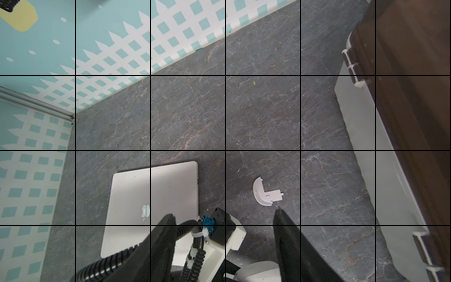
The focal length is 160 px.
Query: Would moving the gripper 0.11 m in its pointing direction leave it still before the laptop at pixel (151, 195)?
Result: yes
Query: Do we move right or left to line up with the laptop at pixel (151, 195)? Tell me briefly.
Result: To reach the laptop at pixel (151, 195), the hand has to go left.
